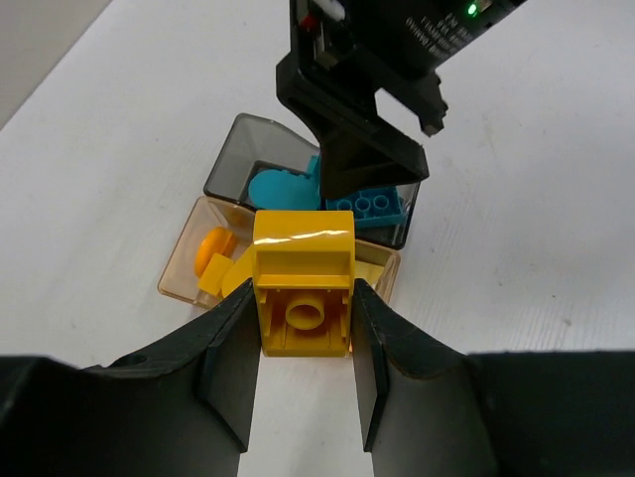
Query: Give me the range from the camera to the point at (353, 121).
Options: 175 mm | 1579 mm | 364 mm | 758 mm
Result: 175 mm
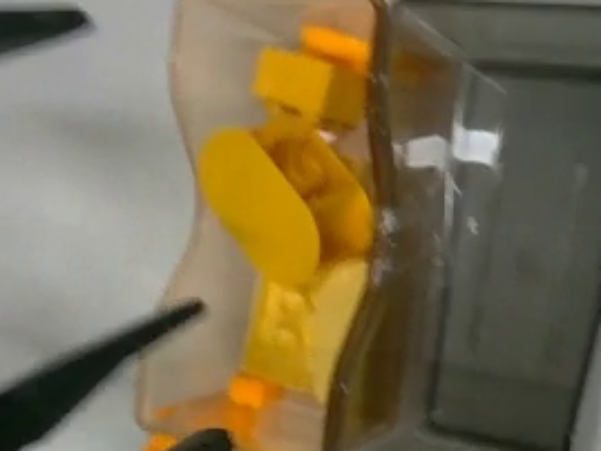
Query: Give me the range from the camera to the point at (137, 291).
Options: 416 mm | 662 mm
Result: 416 mm
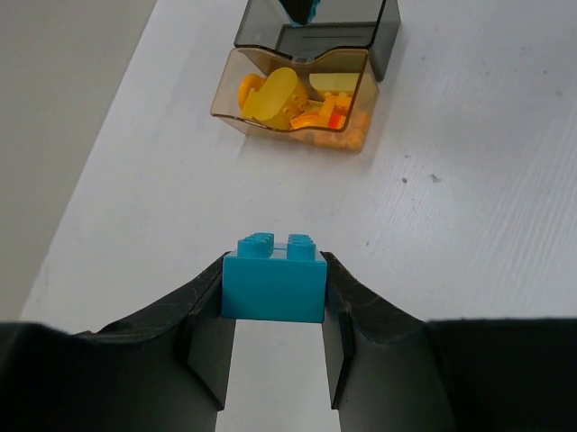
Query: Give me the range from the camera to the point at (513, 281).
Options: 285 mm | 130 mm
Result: 285 mm
